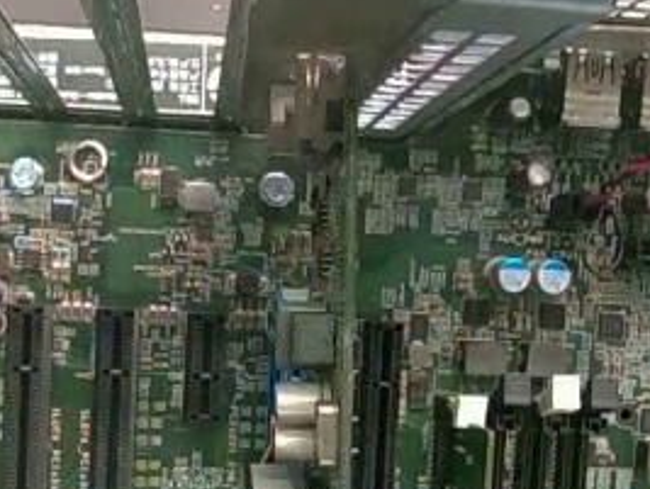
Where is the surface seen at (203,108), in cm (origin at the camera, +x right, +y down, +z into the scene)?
(-2.7, -2.9, 21.1)

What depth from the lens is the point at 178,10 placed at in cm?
14.0

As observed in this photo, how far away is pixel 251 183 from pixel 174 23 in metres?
0.085

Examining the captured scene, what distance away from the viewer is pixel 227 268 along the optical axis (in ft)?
0.742

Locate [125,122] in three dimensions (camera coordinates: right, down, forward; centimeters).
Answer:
(-4.7, -2.8, 22.4)

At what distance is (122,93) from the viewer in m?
0.195

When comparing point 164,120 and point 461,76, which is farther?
point 164,120

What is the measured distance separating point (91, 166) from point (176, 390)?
0.184 feet

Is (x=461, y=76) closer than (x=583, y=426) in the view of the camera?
Yes

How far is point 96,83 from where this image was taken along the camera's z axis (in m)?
0.189

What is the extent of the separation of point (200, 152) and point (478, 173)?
0.217ft

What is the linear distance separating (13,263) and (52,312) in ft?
0.047

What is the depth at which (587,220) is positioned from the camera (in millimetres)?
224

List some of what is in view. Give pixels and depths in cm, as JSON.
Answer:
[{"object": "green motherboard", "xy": [176, 234], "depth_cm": 22.5}]

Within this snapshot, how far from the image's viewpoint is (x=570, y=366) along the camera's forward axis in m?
0.236

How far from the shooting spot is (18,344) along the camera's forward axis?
0.707ft

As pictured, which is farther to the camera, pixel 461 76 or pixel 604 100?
pixel 604 100

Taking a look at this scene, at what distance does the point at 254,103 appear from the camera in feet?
0.651
